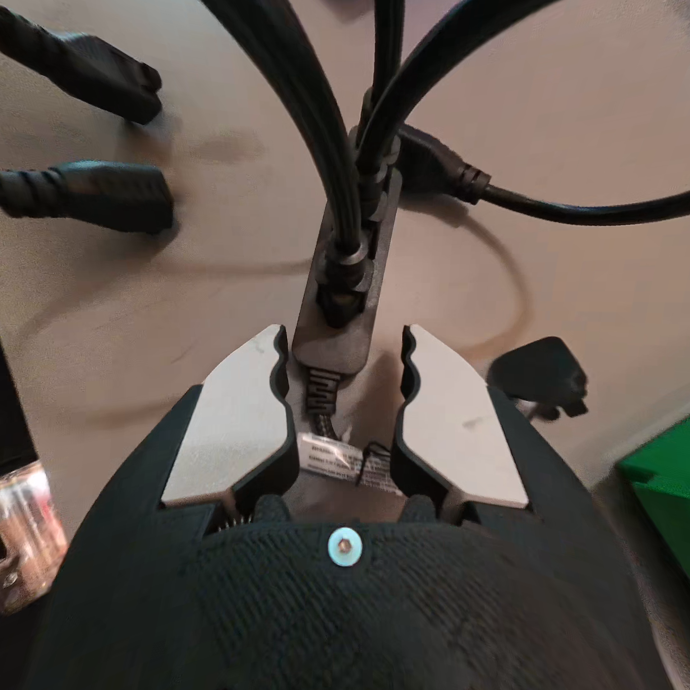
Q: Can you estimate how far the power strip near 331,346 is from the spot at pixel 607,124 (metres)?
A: About 0.251 m.
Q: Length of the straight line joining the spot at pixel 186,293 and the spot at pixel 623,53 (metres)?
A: About 0.349 m, straight-line.
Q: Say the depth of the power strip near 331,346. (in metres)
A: It's roughly 0.143 m from the lens.
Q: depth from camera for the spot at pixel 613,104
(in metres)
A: Its depth is about 0.204 m.
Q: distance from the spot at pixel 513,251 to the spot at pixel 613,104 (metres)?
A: Looks like 0.139 m.
